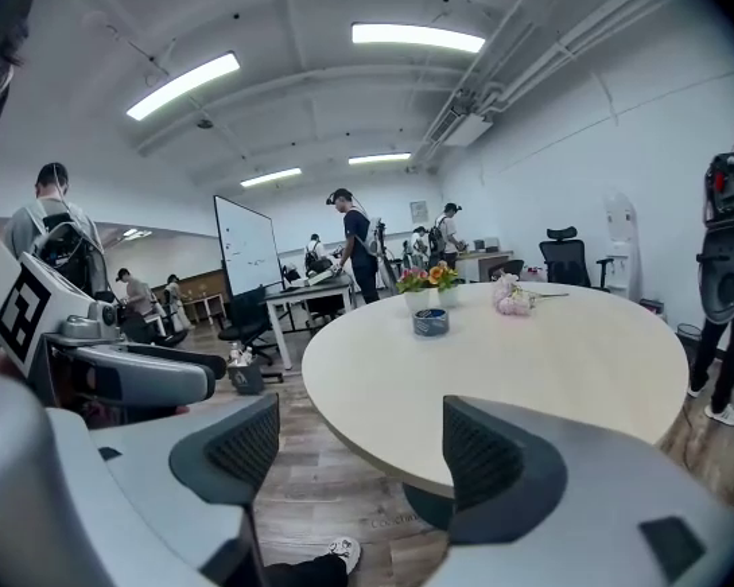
What's the depth to the tape? -> 0.48 meters.
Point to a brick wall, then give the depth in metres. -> Not in the image.
